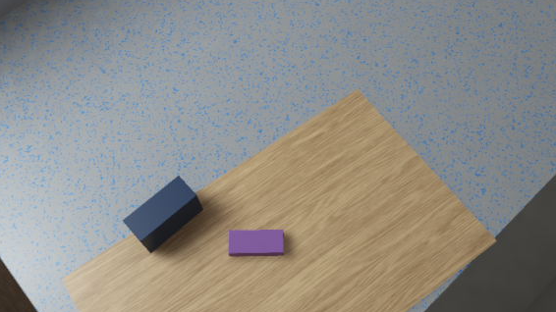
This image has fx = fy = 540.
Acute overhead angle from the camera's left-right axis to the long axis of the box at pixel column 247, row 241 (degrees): 1 degree
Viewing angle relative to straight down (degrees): 25 degrees
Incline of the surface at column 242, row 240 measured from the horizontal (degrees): 0 degrees
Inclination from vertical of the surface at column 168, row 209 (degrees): 89 degrees
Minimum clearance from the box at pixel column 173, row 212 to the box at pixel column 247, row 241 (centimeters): 7.0 cm
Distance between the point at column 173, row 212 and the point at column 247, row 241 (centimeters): 14.1 cm
